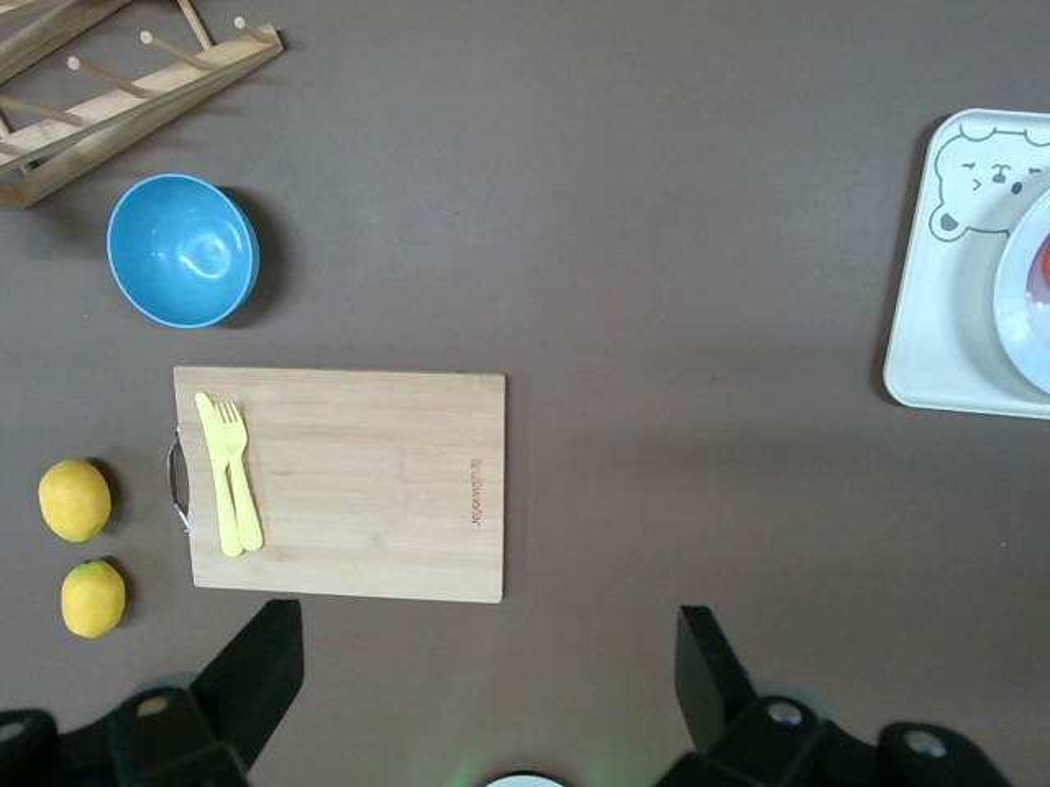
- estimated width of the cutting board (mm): 324
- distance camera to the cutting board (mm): 637
